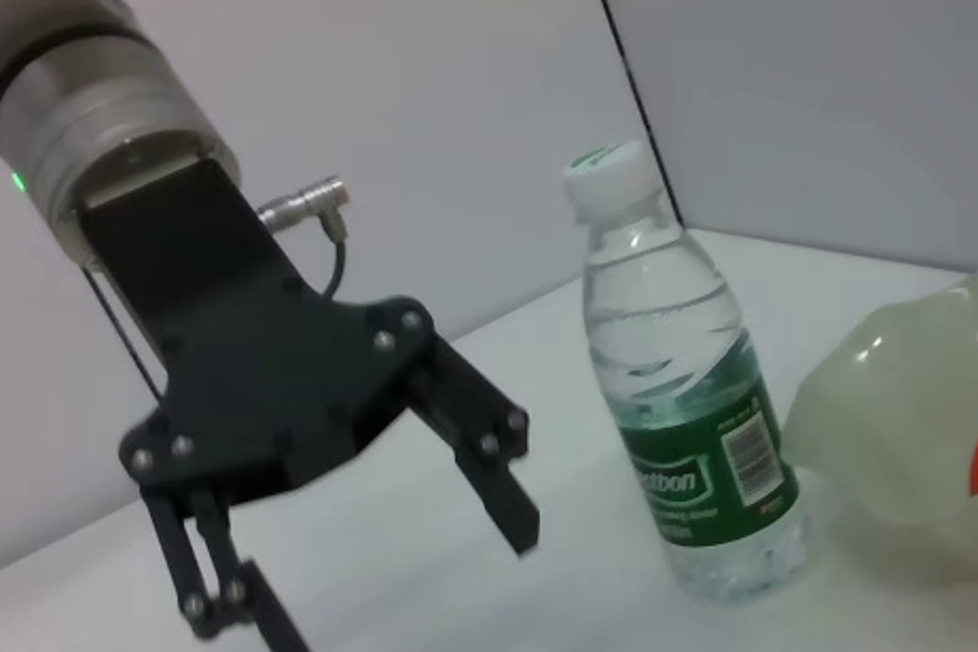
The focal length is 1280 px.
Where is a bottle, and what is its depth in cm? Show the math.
Pixel: (686, 384)
Edge pixels: (592, 152), (766, 589)
Apparent size = sqrt((766 - 592)**2 + (589 - 152)**2) = 470 px
Actual size ~ 17.7 cm
Depth = focal length * actual size / apparent size = 1280 * 17.7 / 470 = 48.2 cm
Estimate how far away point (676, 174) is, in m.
0.95
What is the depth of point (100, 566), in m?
0.78
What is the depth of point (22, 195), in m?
0.80
